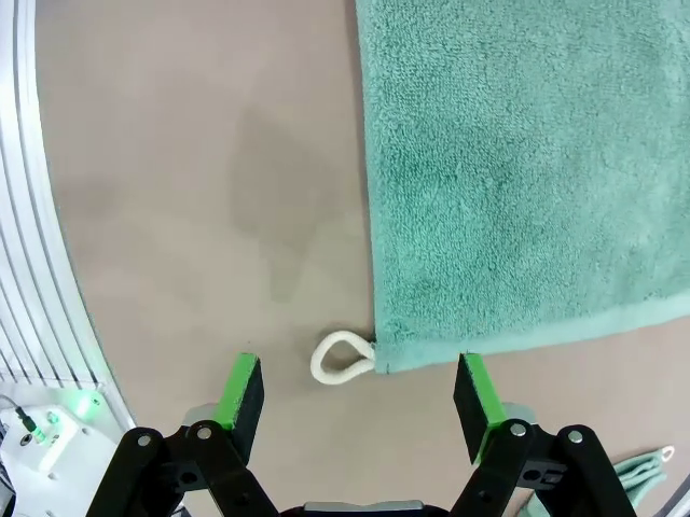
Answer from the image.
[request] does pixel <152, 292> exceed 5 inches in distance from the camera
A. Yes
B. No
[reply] A.
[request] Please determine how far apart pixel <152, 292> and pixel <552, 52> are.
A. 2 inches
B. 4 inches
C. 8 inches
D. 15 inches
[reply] C.
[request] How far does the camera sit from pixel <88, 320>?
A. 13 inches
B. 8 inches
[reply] A.
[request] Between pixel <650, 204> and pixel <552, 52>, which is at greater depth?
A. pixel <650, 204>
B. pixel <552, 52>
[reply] A.
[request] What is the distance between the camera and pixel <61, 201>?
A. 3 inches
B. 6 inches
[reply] B.
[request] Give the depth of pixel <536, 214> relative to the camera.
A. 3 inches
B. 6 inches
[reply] B.
